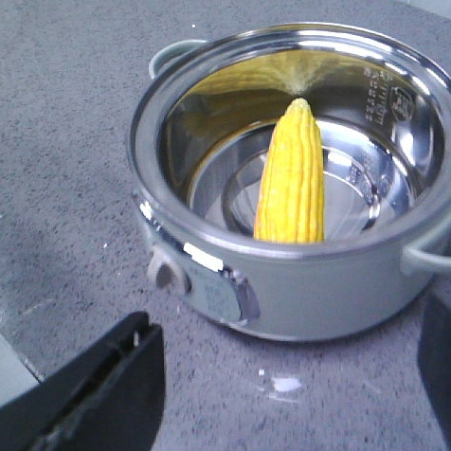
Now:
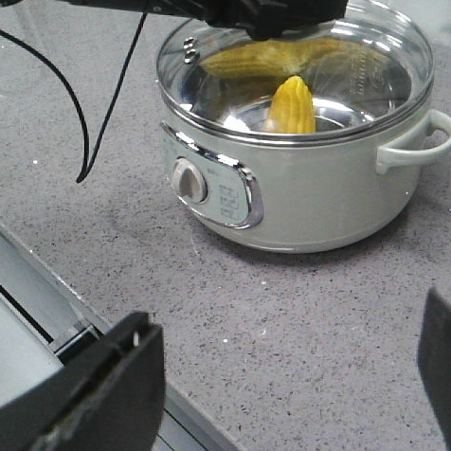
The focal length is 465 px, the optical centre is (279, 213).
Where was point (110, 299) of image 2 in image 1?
hidden
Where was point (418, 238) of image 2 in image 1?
hidden
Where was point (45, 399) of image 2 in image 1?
on the gripper
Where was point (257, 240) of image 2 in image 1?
[253, 331]
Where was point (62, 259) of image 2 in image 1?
[30, 333]
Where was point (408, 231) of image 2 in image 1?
hidden
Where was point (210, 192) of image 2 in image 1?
[194, 289]
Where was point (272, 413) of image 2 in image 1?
out of view
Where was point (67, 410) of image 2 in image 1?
on the gripper
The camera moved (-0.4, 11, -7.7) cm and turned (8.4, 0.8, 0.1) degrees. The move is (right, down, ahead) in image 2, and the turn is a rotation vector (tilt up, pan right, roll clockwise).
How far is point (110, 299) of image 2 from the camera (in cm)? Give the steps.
Match in image 1: hidden, so can't triangulate
Estimated depth ≈ 40.2 cm
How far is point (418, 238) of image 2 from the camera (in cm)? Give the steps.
Match in image 1: hidden, so can't triangulate
Estimated depth ≈ 44.3 cm
